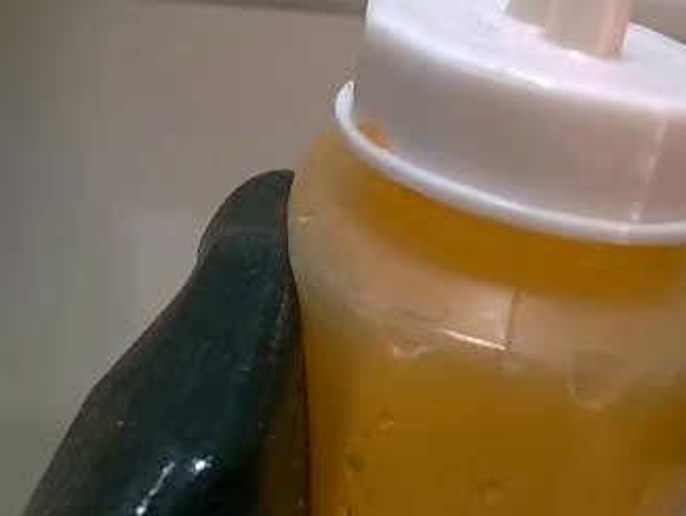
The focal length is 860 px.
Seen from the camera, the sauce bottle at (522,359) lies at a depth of 2.4 inches.
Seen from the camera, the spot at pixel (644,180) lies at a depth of 2.3 inches.
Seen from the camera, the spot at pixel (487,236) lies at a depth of 2.4 inches.
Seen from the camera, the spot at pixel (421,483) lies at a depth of 2.7 inches.
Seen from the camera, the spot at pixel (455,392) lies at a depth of 2.5 inches.
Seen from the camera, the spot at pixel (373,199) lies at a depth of 2.6 inches.
